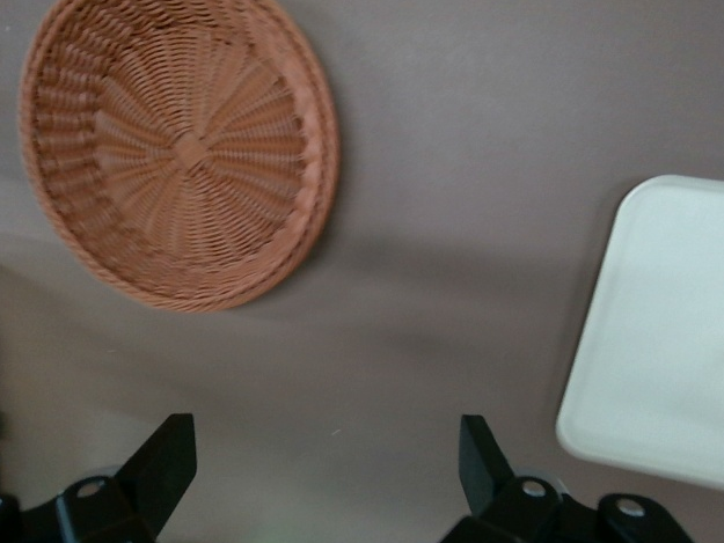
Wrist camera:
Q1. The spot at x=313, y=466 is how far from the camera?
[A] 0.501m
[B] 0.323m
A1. A

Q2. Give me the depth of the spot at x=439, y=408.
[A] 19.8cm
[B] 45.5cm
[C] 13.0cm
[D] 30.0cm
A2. B

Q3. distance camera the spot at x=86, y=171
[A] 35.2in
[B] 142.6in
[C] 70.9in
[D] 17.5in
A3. D

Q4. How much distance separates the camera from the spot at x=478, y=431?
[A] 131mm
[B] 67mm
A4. A

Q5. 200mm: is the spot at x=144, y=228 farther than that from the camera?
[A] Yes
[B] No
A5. A

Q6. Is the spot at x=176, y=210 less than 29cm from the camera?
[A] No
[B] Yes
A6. A

